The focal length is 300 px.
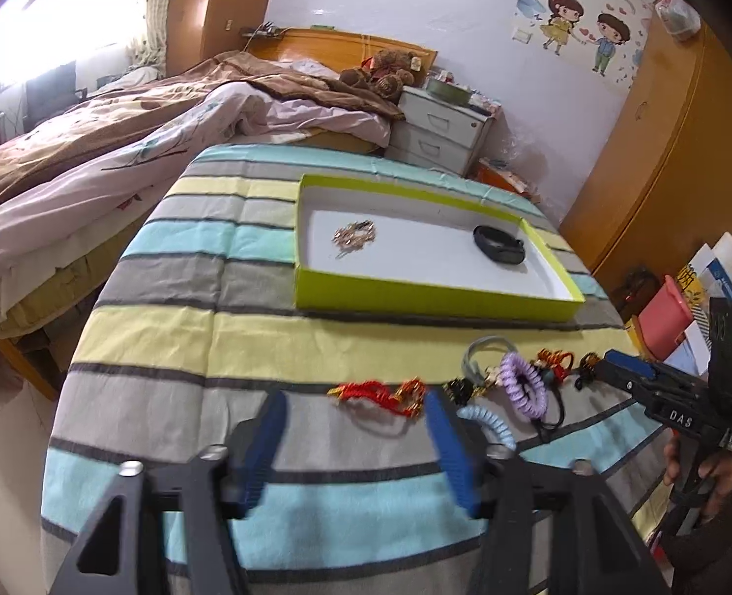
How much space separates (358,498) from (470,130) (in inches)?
53.14

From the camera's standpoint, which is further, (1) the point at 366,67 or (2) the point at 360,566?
(1) the point at 366,67

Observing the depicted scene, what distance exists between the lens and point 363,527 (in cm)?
11.3

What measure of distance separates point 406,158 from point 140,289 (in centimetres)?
136.1

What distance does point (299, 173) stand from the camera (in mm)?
345

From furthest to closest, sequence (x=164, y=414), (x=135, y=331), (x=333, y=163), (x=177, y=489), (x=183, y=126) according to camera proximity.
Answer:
(x=183, y=126)
(x=333, y=163)
(x=135, y=331)
(x=164, y=414)
(x=177, y=489)

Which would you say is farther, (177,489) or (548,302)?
(548,302)

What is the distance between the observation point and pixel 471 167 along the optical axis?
1.305 m

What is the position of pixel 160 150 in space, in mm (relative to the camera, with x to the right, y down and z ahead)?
(-397, -295, 436)

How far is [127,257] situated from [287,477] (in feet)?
0.674

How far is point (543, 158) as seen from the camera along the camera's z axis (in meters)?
1.346

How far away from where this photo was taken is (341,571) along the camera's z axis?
9.5 cm

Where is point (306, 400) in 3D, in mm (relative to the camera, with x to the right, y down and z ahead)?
(-33, 56, 156)

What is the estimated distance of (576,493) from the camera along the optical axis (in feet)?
0.168

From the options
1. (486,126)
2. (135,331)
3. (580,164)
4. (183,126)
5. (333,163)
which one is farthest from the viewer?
(580,164)

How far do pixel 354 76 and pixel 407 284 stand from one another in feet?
4.684

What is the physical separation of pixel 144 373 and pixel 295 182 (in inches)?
10.43

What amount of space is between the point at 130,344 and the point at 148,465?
0.075m

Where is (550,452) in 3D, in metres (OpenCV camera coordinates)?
(0.131, 0.107, 0.163)

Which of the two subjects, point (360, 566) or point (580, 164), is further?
point (580, 164)

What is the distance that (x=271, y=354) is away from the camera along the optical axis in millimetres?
169

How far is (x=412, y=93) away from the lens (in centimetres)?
110.3

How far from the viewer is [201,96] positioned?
2.435 ft
